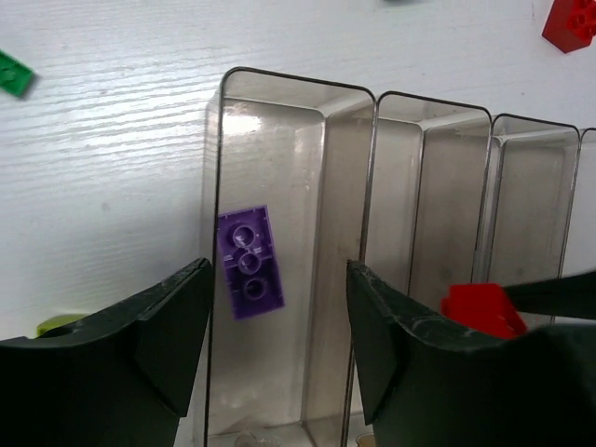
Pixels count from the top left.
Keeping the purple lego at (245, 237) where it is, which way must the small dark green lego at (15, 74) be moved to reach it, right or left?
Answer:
right
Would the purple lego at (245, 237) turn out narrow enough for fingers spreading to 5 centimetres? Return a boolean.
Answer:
true
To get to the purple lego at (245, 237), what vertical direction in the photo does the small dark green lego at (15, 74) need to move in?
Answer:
down
